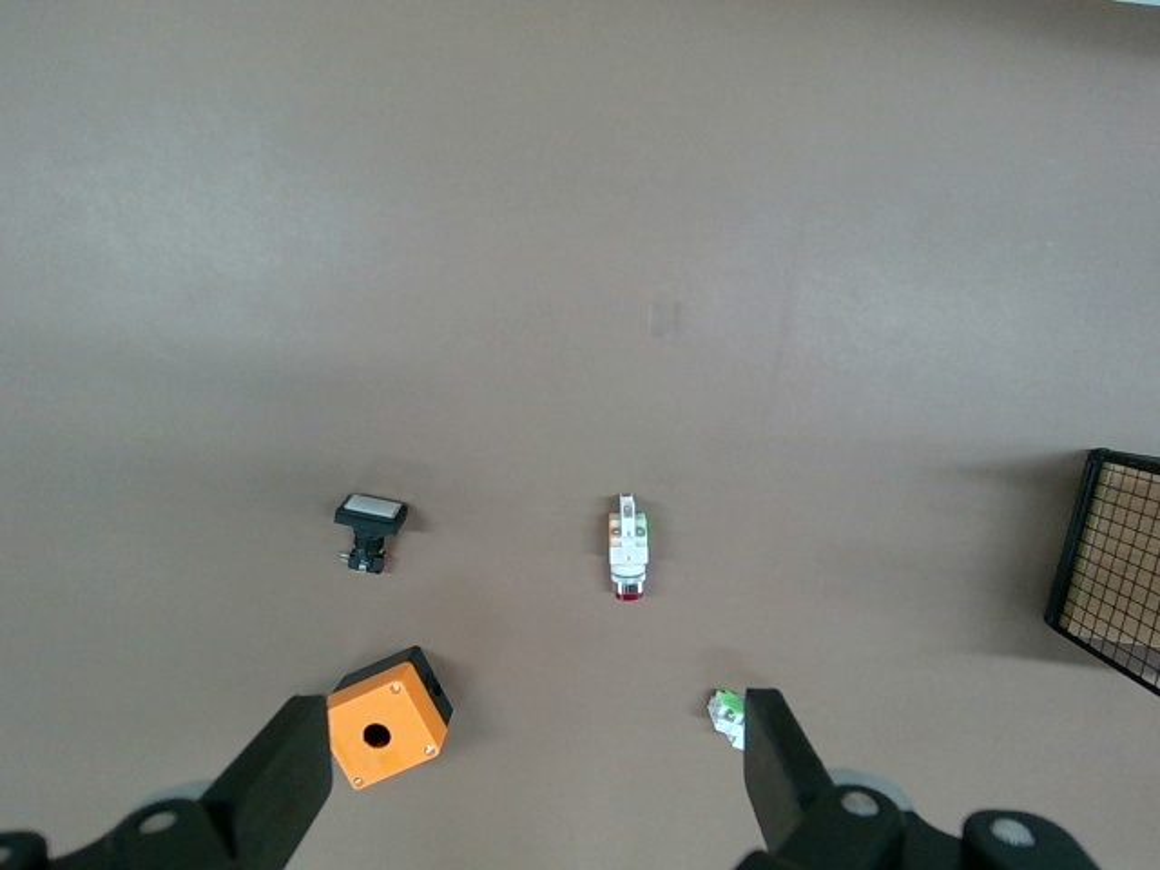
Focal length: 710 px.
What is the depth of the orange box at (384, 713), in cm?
57.3
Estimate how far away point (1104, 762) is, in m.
0.620
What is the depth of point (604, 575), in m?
0.592
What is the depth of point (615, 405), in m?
0.568
